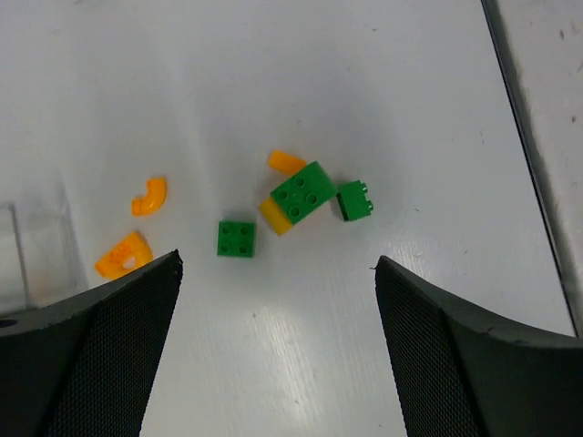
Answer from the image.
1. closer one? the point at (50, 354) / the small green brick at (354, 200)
The point at (50, 354)
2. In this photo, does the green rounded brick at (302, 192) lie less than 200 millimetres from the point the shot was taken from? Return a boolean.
False
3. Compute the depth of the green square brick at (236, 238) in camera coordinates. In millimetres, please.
Approx. 310 millimetres
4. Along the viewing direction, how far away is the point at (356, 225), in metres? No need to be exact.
Approx. 0.33 metres
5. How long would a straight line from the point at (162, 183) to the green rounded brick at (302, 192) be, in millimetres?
Approx. 140 millimetres
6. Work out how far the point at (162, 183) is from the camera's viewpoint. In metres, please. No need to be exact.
Approx. 0.33 metres
